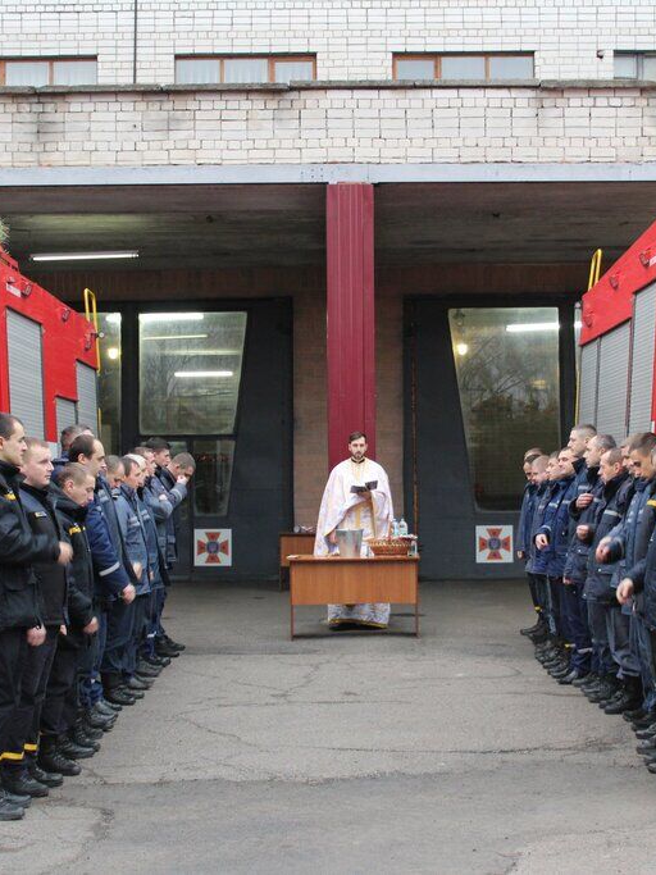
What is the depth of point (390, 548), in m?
12.547
